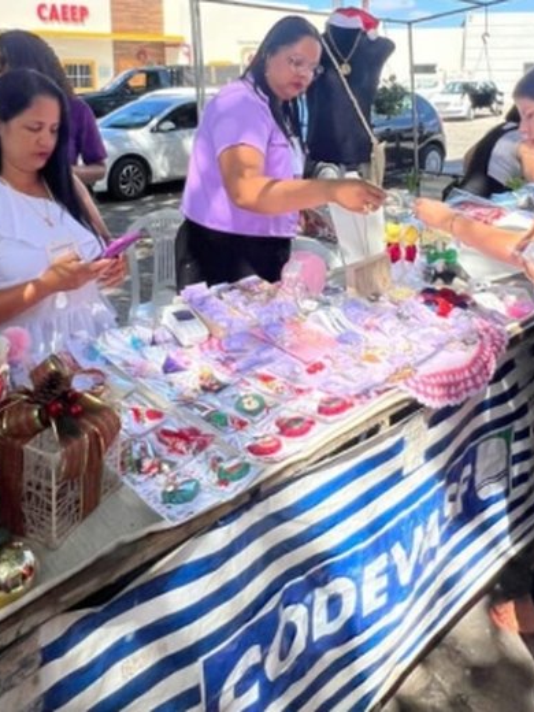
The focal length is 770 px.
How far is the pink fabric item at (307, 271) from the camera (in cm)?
238.3
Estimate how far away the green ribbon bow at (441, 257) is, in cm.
265.2
